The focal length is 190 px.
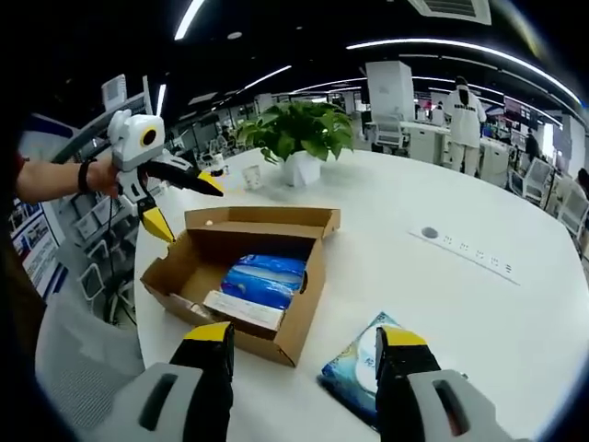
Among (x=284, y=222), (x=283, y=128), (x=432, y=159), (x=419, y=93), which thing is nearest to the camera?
(x=284, y=222)

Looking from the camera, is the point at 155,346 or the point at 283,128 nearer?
the point at 155,346

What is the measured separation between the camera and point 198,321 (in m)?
0.225

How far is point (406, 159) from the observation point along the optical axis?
32.20 inches

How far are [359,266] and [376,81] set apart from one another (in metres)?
5.943

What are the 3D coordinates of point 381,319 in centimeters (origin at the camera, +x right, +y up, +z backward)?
(8.5, -8.9, -18.9)

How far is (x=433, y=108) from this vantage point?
3768 millimetres

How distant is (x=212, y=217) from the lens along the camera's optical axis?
434 mm

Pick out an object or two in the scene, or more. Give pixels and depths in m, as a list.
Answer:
- potted plant [294, 133]: 0.526 m

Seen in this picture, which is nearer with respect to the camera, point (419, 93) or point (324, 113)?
point (324, 113)

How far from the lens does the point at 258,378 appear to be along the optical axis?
0.196 metres

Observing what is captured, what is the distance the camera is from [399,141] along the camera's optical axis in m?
2.559

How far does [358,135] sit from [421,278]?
16.520ft

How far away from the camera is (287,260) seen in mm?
285

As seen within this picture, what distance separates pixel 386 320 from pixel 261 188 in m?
0.652

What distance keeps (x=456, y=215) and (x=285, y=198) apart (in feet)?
1.680

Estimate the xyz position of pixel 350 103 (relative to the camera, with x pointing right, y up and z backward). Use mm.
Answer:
(1419, 4162, -4888)

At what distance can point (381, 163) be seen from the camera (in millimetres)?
791
